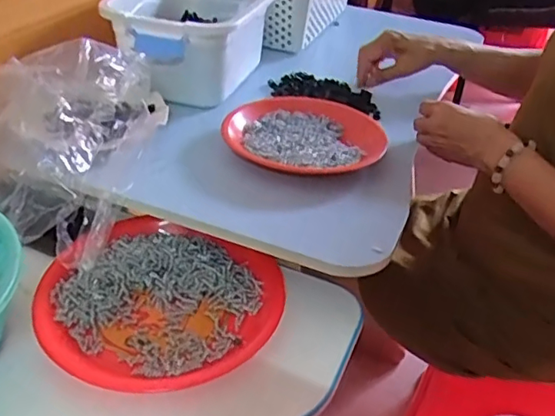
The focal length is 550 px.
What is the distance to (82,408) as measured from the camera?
0.439 metres

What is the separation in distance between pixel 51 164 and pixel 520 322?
0.572m

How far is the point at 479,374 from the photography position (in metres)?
0.738

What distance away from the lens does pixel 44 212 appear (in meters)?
0.574

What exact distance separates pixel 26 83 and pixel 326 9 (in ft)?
2.447

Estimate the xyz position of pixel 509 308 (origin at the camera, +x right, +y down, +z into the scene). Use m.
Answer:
(0.282, 0.123, 0.675)

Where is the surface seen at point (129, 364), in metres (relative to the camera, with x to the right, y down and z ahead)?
(-0.131, 0.139, 0.492)

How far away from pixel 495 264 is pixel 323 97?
0.323m

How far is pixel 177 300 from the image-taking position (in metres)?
0.550

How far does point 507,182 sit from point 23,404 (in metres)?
0.525

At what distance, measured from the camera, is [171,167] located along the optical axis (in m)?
0.636

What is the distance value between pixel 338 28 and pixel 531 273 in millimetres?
726

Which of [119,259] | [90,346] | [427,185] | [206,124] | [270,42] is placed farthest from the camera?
[427,185]

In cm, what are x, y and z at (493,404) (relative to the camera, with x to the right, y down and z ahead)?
(30.0, 27.5, 77.3)

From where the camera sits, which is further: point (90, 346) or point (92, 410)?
point (90, 346)

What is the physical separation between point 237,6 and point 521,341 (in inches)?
27.62

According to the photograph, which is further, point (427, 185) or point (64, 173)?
point (427, 185)

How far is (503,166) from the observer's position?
62.9 centimetres

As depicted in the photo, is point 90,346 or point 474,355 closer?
point 90,346

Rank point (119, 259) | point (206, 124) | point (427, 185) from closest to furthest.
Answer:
point (119, 259), point (206, 124), point (427, 185)

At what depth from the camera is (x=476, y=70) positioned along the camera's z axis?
2.956ft

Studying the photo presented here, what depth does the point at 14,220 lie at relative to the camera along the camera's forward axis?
1.875ft

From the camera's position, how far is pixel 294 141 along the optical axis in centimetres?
68.8
